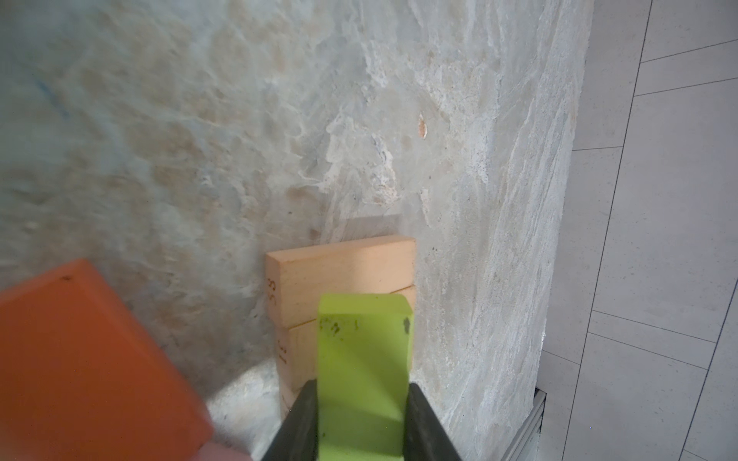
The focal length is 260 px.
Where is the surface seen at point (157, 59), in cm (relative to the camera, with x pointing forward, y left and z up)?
(7.1, 5.4, 4.8)

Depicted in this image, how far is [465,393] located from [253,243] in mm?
249

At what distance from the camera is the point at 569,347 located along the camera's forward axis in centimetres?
45.7

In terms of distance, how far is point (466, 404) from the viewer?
25.4cm

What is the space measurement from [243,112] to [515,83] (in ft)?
0.75

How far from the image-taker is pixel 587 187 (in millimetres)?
403

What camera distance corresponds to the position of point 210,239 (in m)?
0.09

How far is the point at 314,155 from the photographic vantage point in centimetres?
10.5

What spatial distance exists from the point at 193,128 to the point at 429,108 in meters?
0.12

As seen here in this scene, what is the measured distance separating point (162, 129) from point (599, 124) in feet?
1.76

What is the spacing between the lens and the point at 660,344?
1.224 ft

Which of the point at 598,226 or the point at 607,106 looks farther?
the point at 598,226

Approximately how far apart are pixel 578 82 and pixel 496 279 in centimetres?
27.5

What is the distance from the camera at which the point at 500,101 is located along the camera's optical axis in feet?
0.66

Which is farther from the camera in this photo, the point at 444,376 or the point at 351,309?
the point at 444,376

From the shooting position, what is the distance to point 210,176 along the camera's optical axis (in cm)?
8.3

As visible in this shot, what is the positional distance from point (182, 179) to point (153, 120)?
0.02 m

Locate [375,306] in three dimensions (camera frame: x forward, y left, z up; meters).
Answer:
(0.082, -0.006, -0.018)

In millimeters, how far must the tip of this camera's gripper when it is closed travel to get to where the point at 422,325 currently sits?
97

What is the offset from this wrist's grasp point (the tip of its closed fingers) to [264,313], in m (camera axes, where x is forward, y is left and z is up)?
(0.008, 0.035, 0.026)

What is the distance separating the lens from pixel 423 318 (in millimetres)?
178

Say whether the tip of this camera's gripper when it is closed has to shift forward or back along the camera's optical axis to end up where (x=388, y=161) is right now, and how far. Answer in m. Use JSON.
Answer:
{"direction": "forward", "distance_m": 0.039}

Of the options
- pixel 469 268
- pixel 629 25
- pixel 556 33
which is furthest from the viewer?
pixel 629 25

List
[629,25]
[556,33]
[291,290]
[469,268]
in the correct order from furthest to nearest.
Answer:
1. [629,25]
2. [556,33]
3. [469,268]
4. [291,290]

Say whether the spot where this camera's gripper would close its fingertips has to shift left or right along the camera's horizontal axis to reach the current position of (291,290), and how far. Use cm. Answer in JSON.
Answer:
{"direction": "left", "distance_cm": 2.2}

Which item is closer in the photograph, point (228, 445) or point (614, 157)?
point (228, 445)

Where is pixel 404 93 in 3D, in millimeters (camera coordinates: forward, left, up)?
(133, -25, 73)
